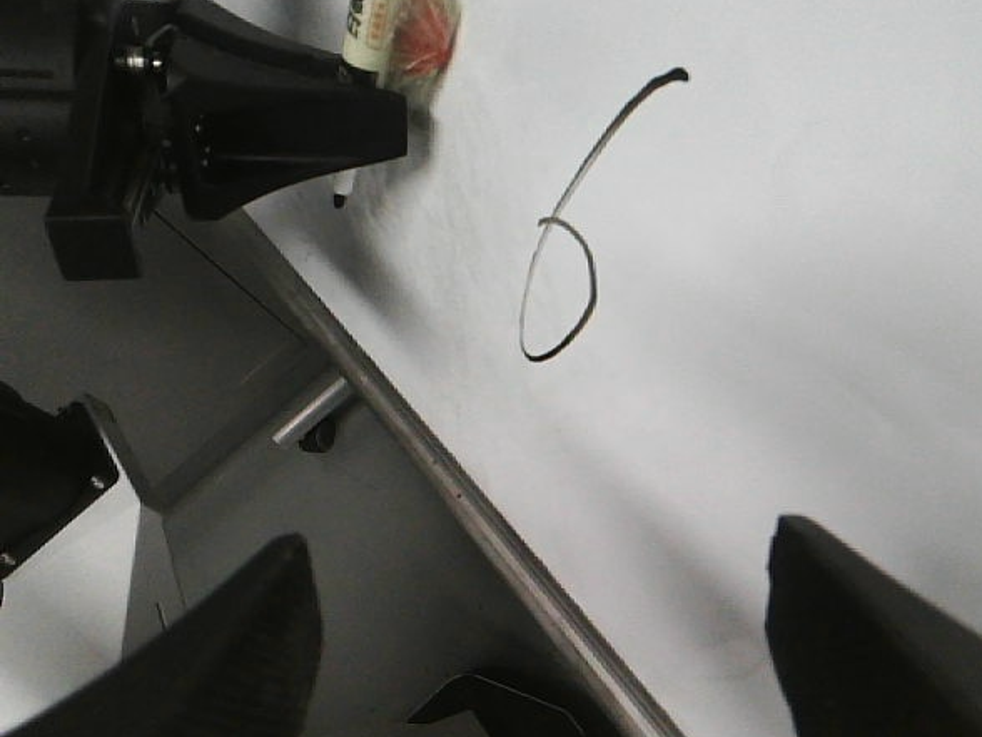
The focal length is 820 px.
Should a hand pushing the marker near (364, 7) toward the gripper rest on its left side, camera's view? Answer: Yes.
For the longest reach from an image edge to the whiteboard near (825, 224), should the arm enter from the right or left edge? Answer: Left.
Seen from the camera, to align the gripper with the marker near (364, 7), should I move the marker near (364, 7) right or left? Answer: Right.
